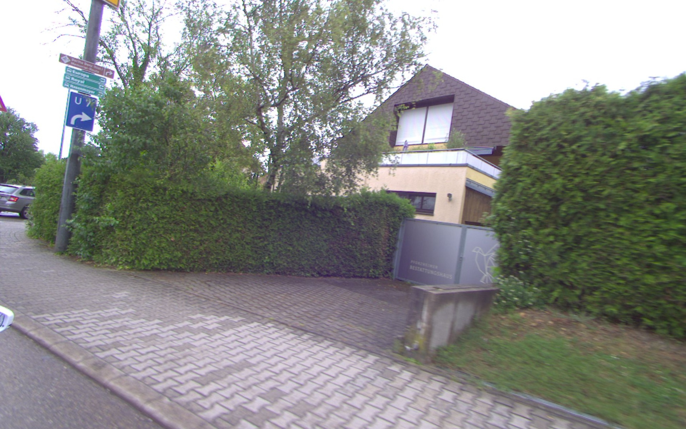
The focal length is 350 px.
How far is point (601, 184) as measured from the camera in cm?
402

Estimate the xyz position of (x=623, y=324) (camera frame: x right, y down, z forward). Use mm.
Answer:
(3327, 1150, 4206)

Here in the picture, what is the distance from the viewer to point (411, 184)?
13198mm

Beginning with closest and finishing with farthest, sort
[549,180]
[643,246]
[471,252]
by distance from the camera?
[643,246] → [549,180] → [471,252]

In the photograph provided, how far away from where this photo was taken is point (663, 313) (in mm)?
3810

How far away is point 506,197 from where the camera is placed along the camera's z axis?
4.94m

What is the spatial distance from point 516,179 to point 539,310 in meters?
1.69

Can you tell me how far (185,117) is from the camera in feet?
23.6

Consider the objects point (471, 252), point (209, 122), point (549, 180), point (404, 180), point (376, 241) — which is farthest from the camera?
point (404, 180)

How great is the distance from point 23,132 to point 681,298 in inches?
2586

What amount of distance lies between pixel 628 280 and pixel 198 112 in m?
7.00

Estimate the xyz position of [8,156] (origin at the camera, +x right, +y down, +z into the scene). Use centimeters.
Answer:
(-4681, -907, 4910)

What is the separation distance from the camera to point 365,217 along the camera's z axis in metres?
9.61

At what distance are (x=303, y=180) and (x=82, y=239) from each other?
4.76 m

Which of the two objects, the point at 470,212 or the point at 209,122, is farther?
the point at 470,212

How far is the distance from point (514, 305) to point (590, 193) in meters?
1.64

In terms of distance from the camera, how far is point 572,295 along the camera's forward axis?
4466 mm

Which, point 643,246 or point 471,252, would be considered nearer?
point 643,246

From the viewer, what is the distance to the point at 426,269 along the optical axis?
9.94 meters

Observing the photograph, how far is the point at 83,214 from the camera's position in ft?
24.8

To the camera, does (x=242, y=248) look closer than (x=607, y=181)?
No

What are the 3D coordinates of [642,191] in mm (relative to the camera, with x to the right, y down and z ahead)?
(3205, -333, 3790)

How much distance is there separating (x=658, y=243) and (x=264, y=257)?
22.6 feet
